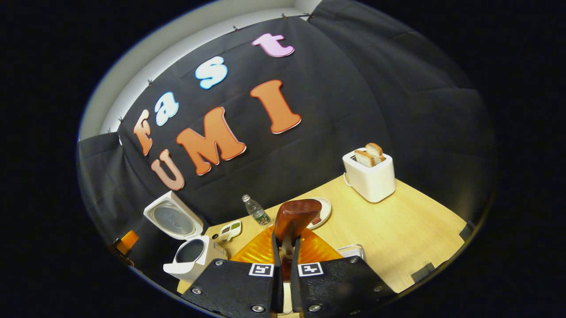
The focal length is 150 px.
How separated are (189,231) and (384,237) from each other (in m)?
0.71

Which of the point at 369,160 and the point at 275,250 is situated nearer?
the point at 275,250

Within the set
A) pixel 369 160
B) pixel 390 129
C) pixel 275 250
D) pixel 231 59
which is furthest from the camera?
pixel 390 129

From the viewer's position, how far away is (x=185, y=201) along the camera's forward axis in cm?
78.7

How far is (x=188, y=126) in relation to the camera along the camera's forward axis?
2.139ft

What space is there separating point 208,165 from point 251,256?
30.17 inches

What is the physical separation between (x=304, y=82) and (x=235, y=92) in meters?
0.37

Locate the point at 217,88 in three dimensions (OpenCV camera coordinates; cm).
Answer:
(-36.2, -45.3, 60.8)

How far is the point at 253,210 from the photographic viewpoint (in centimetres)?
53.8

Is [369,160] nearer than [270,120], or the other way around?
[369,160]

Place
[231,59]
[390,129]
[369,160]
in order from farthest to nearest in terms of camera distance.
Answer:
[390,129]
[231,59]
[369,160]

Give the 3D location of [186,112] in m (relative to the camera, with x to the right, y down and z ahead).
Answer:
(-0.562, -0.323, 0.626)

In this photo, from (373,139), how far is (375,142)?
3.0cm

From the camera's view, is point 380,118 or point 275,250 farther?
point 380,118

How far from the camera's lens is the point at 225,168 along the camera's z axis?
2.434 feet

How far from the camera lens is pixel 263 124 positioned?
2.264ft

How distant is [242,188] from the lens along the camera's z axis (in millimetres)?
785

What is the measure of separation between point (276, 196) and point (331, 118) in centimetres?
59.2

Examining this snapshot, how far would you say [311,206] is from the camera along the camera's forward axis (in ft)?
0.30

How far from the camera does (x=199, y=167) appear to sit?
2.374ft

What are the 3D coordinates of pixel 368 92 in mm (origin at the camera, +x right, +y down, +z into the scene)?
(505, -476, 651)

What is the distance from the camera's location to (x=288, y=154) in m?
0.74

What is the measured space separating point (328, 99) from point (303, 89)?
5.78 inches
